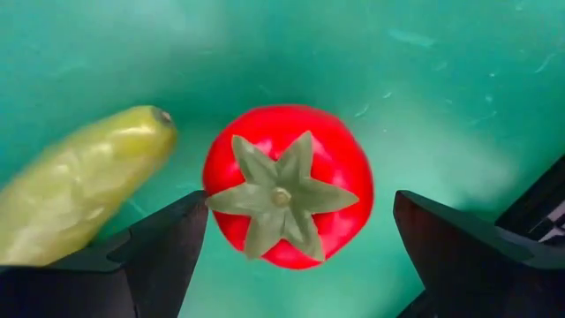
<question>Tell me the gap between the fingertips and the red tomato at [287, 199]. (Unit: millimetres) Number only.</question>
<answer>18</answer>
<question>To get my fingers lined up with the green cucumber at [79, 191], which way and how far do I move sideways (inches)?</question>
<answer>3.8 left</answer>
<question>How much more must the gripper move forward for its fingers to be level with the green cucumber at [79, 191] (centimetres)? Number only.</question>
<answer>1.3</answer>
